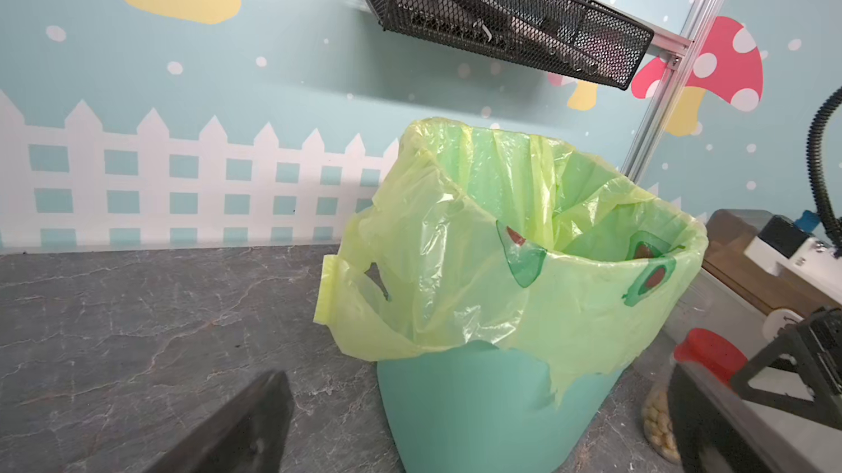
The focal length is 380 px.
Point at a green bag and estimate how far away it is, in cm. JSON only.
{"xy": [524, 252], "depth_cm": 19.8}
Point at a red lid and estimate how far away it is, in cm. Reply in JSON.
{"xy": [703, 348], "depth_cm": 40.0}
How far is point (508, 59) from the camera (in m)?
0.439
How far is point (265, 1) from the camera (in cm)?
45.2
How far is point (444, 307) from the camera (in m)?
0.211
